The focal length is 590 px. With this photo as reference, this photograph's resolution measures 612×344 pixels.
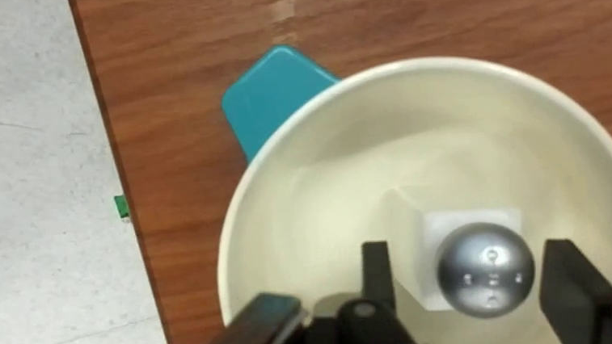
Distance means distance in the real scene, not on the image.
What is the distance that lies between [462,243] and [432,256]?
0.039ft

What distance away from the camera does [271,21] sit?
23.2 cm

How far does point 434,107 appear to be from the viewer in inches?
8.48

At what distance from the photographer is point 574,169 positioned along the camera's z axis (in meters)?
0.194

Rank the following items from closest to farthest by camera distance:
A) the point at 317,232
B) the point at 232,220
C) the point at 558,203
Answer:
the point at 232,220 → the point at 558,203 → the point at 317,232

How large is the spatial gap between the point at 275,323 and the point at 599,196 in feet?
0.391

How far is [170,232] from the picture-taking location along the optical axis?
241 millimetres

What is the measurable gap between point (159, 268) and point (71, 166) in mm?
900

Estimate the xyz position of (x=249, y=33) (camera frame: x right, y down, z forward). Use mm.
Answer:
(-21, -52, 233)

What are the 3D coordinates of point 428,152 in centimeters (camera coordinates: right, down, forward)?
(4.8, -0.8, 22.7)

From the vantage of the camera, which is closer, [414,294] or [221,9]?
[414,294]

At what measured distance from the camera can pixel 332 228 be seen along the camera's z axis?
23.2 centimetres

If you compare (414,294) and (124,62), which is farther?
(124,62)

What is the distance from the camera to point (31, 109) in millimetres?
1076

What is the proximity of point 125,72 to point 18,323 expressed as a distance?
1.028 metres

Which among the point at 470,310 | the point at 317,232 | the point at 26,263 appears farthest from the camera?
the point at 26,263

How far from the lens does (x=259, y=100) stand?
0.178 metres

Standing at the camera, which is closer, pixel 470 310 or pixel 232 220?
pixel 470 310

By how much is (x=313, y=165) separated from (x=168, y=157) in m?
0.058

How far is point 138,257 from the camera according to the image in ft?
3.512

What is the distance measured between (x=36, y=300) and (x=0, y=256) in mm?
100

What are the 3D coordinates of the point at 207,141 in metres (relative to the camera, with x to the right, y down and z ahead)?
(-0.038, -0.011, 0.237)

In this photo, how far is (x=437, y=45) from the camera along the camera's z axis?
8.84 inches
